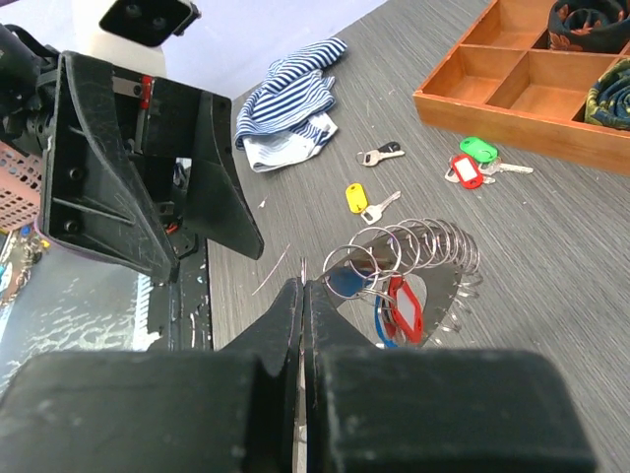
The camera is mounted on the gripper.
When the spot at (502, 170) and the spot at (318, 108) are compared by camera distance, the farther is the spot at (318, 108).
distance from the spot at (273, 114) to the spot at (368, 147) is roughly nineteen centimetres
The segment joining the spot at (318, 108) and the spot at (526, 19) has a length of twenty-nine centimetres.
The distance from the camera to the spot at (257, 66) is seventy-nine centimetres.
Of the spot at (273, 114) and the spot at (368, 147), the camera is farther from the spot at (273, 114).
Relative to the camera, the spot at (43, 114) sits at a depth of twenty-five centimetres.
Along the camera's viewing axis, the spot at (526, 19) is forty-seven centimetres out.
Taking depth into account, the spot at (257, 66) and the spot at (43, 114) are sixty-one centimetres apart.
